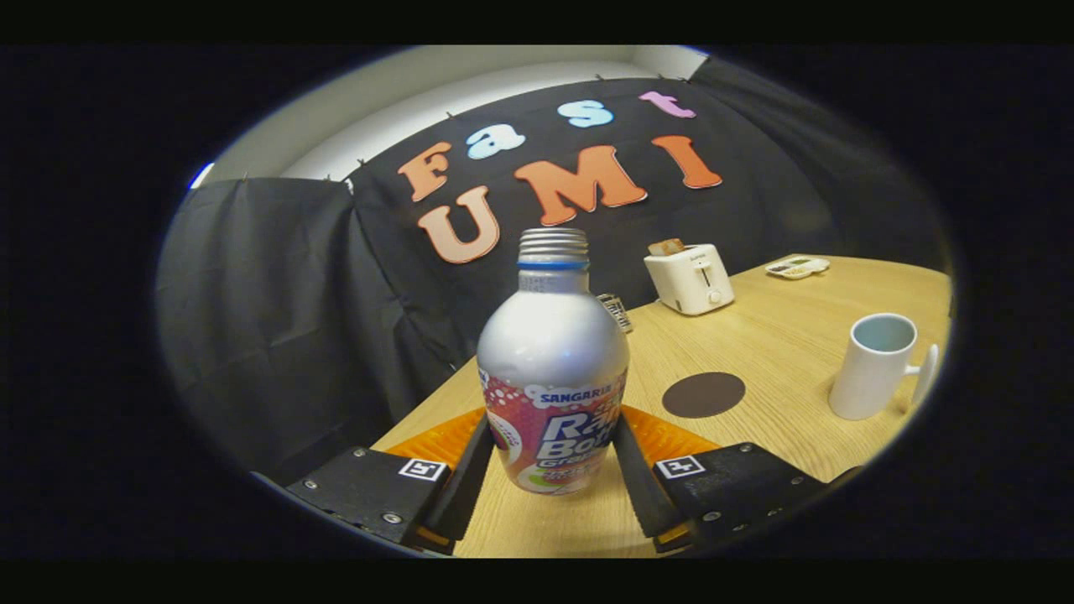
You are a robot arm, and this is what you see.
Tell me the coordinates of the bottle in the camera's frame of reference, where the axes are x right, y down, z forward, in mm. (4, 16, 93)
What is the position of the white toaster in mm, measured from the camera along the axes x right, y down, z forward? (286, -89, 486)
